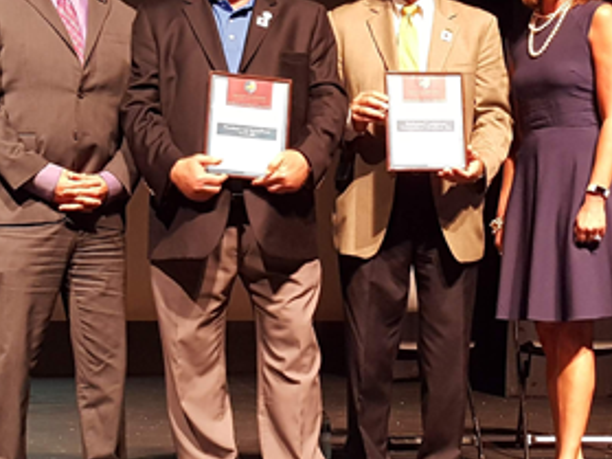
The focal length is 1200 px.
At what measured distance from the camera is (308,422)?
3.10 m

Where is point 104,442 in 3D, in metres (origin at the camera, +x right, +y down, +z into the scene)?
(-0.52, 0.55, 3.16)

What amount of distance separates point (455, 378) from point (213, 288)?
71cm

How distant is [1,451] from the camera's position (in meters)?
3.05

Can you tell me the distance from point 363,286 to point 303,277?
22 cm

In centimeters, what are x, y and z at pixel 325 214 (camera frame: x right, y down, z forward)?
(12, -9, 733)

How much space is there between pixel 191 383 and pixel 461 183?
87 centimetres

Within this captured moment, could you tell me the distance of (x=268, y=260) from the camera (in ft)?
9.88

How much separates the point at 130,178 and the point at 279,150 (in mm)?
423

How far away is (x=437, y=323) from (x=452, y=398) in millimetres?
205

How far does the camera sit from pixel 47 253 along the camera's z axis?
3.05 metres

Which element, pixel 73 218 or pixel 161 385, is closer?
pixel 73 218

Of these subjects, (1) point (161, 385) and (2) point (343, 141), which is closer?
(2) point (343, 141)

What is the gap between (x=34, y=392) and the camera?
20.9ft

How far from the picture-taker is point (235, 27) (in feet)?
10.2

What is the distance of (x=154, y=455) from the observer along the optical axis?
14.1ft

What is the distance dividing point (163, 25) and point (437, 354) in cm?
114

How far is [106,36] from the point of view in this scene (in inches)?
124

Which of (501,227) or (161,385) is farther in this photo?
(161,385)

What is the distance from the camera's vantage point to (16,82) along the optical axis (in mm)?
3055

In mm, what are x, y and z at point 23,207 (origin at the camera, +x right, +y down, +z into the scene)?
(-702, -55, 3028)
